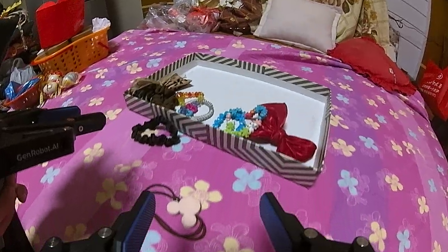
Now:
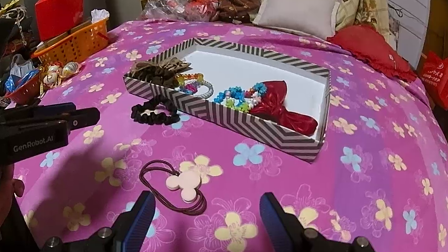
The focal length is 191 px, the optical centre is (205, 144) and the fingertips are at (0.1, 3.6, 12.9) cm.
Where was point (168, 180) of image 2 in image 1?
[168, 205]
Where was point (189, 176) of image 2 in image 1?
[189, 202]
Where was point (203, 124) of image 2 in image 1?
[203, 147]
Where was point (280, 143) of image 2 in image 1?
[279, 169]
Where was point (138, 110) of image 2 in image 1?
[138, 130]
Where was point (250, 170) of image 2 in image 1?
[248, 196]
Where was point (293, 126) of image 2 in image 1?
[292, 150]
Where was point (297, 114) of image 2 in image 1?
[297, 137]
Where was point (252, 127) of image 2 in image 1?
[252, 153]
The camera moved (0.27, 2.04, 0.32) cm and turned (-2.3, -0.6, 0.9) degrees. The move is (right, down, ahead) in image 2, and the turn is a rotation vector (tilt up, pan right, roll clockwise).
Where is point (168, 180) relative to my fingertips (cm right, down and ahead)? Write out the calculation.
Same point in image 1: (168, 205)
Lens distortion: too large to triangulate
Estimated depth ≈ 19.3 cm
Right of the camera ≈ -3.9 cm
Down from the camera ≈ 3.7 cm
From the fingertips = (right, down, depth) − fingertips = (-3.9, 3.7, 19.3) − (0.1, 3.6, 12.9) = (-4.0, 0.1, 6.4) cm
Would closing now pinch that exact spot? no
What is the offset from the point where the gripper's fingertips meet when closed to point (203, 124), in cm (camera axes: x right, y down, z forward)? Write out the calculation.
Same point in image 1: (203, 147)
Lens distortion: small
Corrected for the turn = (203, 147) rotated by (2.3, 0.6, -0.9) degrees = (205, 139)
Shift in y = 139 − 124 = 15 px
Pixels from centre = 139 − 144 = -5 px
Depth = (focal length × move down − pixels from centre × move ahead) / shift = (191 × 2.04 − (-5) × 0.32) / 15 = (389.64 − (-1.6)) / 15 = 391.24 / 15 = 26.1 cm
Right of the camera = (x − centre x) × depth / focal length = (203 − 205) × 26.1 / 191 = -0.3 cm
Down from the camera = (y − centre y) × depth / focal length = (124 − 144) × 26.1 / 191 = -2.7 cm
From the fingertips = (right, down, depth) − fingertips = (-0.3, -2.7, 26.1) − (0.1, 3.6, 12.9) = (-0.4, -6.3, 13.2) cm
Would closing now pinch that exact spot? no
